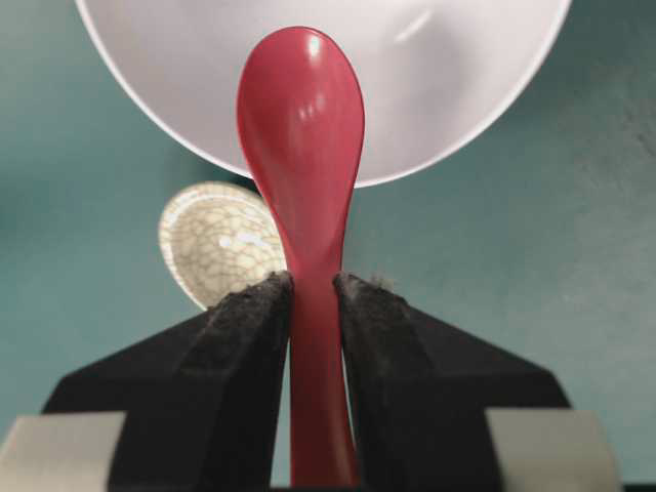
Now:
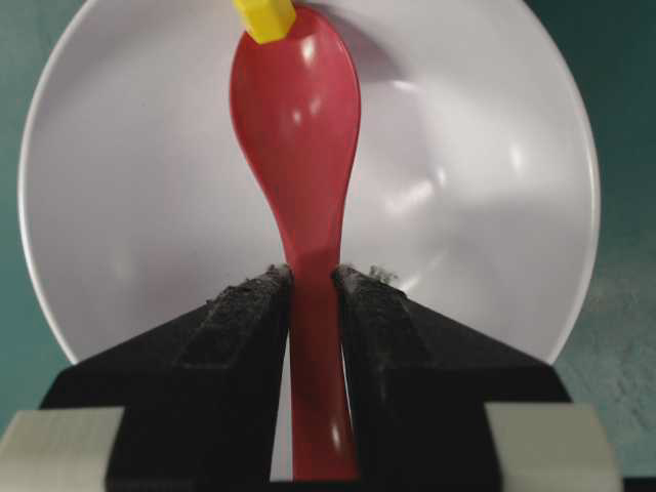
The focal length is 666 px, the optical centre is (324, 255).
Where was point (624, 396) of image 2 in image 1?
[641, 118]
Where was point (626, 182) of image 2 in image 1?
out of view
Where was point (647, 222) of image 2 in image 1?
out of view
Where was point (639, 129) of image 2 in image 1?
out of view
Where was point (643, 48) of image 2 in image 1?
out of view
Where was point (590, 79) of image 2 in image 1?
out of view
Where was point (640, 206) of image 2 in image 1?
out of view
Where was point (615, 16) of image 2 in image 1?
out of view
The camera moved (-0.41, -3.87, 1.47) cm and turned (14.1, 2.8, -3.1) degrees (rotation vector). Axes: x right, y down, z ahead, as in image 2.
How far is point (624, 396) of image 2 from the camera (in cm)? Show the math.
In image 1: (641, 118)
Lens distortion: small
Corrected for the turn = (641, 118) rotated by (-14.1, -2.8, 3.1) degrees = (599, 301)
Shift in y = 301 - 396 = -95 px
Pixels from centre = 301 - 255 = 46 px
Depth = (focal length * move down - pixels from centre * move ahead) / shift = (666 * (-3.87) - 46 * 1.47) / (-95) = (-2577.42 - 67.62) / (-95) = -2645.04 / (-95) = 27.8 cm
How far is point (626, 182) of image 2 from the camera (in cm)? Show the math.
In image 1: out of view, so can't triangulate
Depth ~ 25.1 cm
